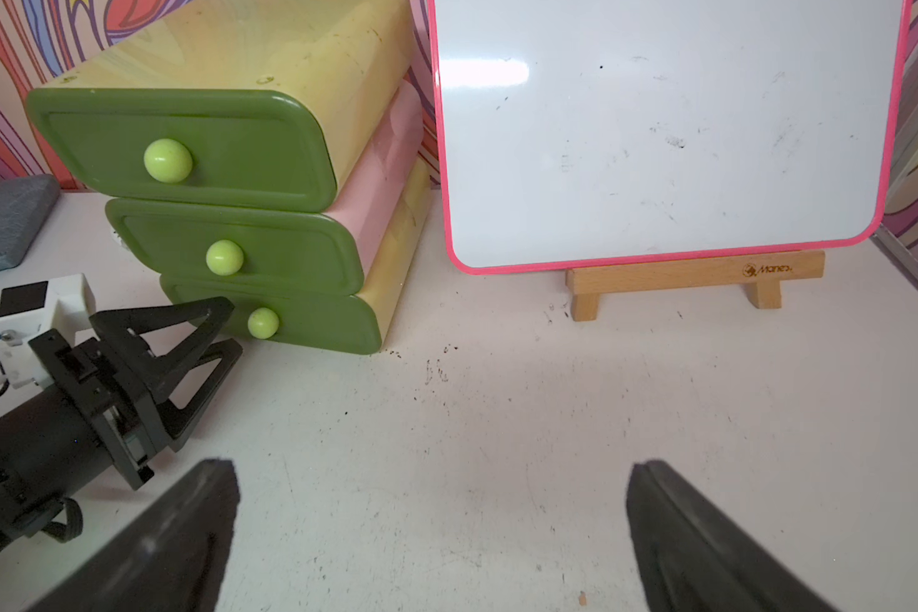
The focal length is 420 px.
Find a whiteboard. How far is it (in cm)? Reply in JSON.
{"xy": [670, 18], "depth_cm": 31.3}
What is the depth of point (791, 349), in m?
0.34
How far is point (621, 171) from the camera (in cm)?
33.8
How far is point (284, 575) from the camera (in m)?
0.26
